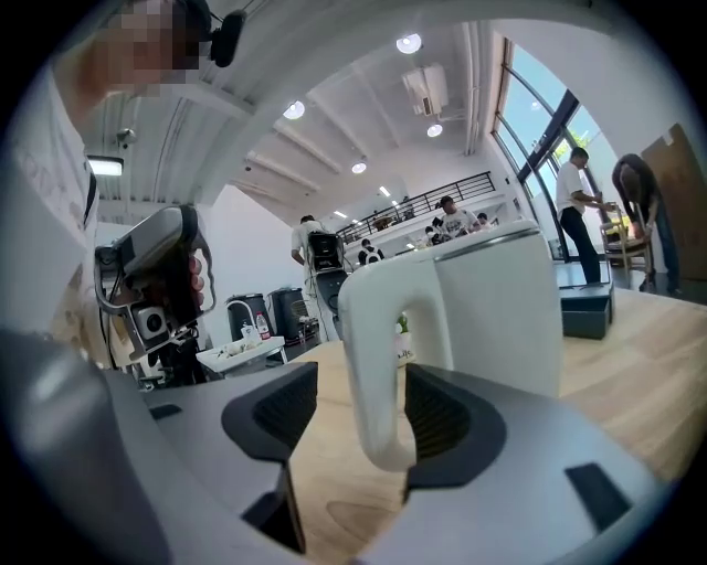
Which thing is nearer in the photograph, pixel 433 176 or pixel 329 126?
pixel 329 126

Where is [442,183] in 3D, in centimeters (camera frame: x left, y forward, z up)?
(-303.4, 502.9, 345.2)

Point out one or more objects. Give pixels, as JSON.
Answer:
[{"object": "handle", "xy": [381, 365]}]

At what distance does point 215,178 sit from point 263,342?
6.573 feet

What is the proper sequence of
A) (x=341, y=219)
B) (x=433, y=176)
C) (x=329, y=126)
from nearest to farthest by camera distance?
1. (x=329, y=126)
2. (x=433, y=176)
3. (x=341, y=219)

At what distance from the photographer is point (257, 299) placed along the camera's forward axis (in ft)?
8.18

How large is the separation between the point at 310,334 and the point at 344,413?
2928mm

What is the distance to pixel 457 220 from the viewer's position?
199.8cm

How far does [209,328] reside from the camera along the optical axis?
174.9 centimetres

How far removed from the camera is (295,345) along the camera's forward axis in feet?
9.16

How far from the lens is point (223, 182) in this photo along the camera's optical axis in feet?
5.15

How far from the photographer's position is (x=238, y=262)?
2464 millimetres

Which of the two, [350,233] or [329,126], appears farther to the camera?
[350,233]

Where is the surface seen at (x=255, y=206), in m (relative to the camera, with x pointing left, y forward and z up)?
(2.263, 3.246, 1.677)

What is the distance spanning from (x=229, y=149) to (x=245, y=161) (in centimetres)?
468.0

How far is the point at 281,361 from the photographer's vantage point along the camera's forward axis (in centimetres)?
109.0

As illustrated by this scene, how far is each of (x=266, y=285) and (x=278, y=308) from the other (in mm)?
511

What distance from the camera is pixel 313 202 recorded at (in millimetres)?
7281
